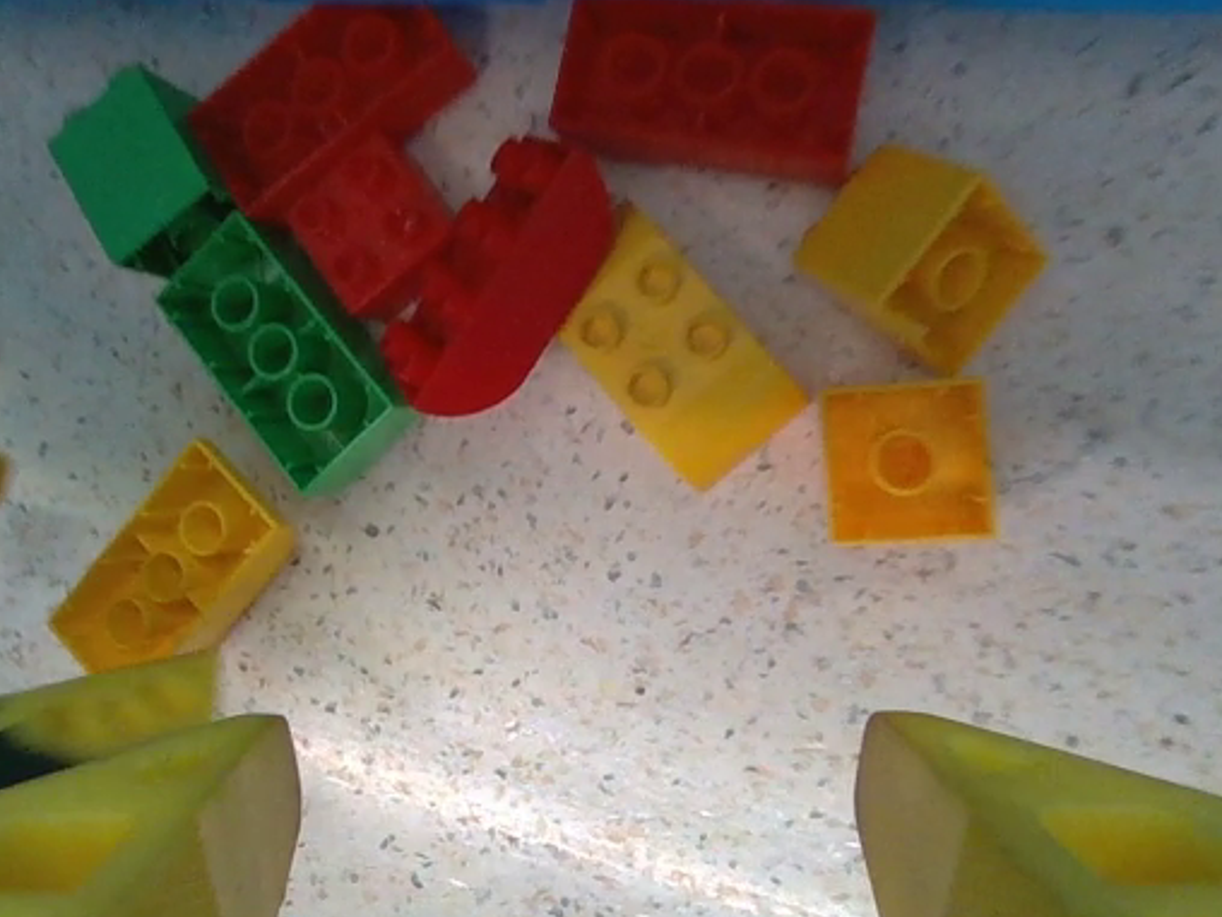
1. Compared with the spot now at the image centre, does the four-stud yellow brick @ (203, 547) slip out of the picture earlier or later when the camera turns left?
later
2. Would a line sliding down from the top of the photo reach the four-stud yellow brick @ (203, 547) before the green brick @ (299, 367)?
no
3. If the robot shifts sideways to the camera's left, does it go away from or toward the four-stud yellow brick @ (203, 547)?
toward
